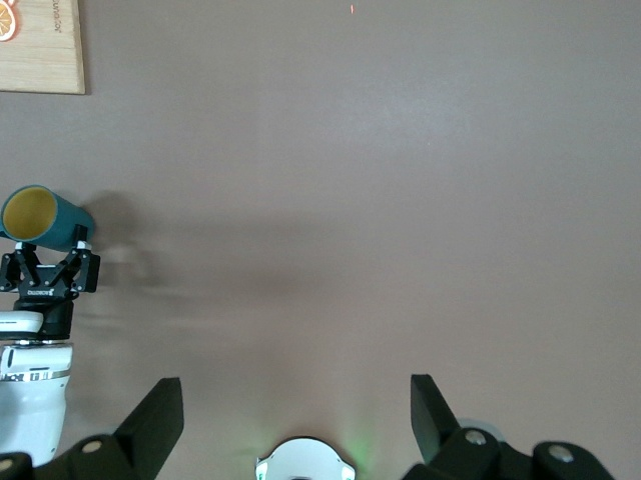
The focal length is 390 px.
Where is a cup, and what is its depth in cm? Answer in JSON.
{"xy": [36, 217], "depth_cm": 56.1}
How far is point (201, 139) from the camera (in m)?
0.618
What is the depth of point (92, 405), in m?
0.730
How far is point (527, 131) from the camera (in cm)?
59.5
